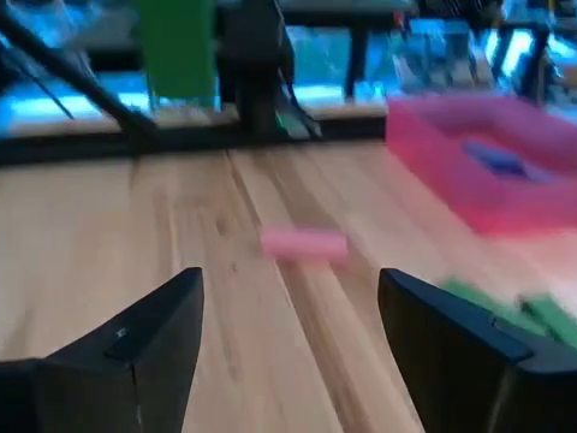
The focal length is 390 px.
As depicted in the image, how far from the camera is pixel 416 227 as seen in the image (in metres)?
0.398

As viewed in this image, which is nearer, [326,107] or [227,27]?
[227,27]

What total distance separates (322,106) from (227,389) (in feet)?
1.660

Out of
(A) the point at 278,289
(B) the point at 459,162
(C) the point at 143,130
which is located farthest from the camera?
(C) the point at 143,130

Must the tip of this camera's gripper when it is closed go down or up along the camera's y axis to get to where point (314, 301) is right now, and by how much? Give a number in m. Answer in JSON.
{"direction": "down", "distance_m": 0.047}

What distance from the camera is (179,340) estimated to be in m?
0.081

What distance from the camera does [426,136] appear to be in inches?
18.11

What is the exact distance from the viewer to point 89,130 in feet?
1.676

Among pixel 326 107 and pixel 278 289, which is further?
pixel 326 107

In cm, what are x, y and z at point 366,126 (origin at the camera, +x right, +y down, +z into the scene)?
(11.2, -13.1, 58.1)

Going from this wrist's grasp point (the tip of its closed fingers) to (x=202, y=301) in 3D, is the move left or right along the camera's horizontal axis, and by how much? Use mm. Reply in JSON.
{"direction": "left", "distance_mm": 26}

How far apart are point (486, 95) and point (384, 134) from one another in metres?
0.159

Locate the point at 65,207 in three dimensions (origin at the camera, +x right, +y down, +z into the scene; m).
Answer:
(-0.230, -0.009, 0.389)

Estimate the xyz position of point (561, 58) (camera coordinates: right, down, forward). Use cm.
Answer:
(232.7, -135.0, 347.9)

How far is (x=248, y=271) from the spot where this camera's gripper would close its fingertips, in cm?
22.2

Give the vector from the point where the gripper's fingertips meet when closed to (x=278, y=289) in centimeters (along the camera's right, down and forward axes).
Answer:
(-1.2, 3.9, 20.3)

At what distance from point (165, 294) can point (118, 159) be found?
0.452m

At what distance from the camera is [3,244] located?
33.3cm

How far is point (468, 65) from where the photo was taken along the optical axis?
11.520 ft

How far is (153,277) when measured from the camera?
31.3cm

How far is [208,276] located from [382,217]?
192mm

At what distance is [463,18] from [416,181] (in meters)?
2.033

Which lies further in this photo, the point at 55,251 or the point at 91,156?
the point at 91,156

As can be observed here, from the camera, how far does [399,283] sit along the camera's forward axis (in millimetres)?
97

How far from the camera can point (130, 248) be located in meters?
0.342

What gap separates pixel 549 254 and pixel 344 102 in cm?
40.2

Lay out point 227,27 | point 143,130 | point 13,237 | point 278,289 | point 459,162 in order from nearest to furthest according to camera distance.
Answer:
point 278,289, point 13,237, point 459,162, point 227,27, point 143,130
